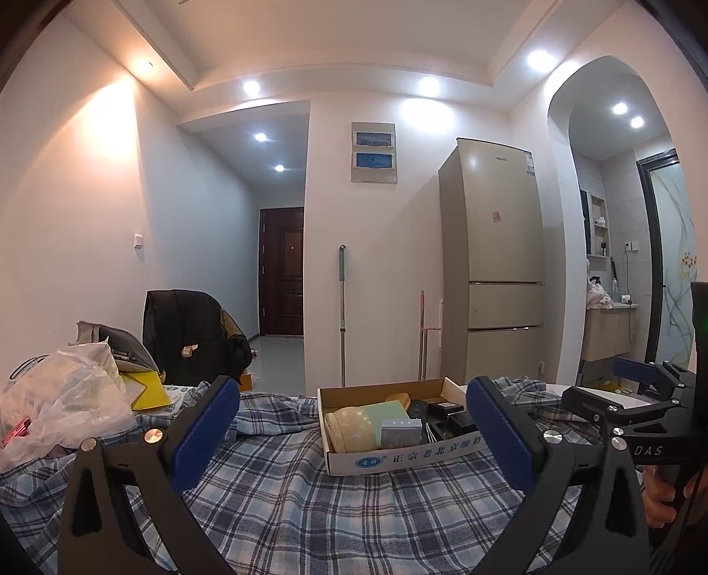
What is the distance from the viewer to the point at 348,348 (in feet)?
5.92

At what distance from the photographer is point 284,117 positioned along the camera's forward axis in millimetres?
2130

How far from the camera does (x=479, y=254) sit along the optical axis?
4.349 ft

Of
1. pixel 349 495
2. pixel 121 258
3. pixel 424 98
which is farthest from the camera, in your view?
pixel 424 98

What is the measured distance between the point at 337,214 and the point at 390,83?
46.09 inches

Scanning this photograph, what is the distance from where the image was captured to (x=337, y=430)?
27.8 centimetres

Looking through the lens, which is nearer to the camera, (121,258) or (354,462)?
(354,462)

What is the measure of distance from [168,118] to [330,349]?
7.871 feet

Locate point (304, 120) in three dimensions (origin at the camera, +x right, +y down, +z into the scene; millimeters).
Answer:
(-463, -1571, 2197)

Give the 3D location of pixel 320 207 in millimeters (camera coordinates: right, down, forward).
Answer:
(-231, -548, 1818)

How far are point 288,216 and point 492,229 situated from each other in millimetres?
3712

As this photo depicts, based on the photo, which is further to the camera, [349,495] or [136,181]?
[136,181]

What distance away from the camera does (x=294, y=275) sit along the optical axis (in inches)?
173.71

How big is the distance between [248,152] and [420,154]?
209.5 centimetres

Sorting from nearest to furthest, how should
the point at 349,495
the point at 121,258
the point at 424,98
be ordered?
the point at 349,495, the point at 121,258, the point at 424,98

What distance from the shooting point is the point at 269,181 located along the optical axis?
12.827 ft

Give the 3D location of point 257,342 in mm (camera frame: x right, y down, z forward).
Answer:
(-1496, 839, 3995)

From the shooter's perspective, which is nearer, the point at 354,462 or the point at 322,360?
the point at 354,462

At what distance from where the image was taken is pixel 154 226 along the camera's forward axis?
173.0 cm

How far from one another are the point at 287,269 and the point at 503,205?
11.994 ft

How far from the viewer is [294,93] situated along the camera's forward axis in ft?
5.90

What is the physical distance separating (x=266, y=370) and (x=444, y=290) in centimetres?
201.7

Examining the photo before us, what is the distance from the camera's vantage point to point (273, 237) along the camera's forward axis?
14.542 feet
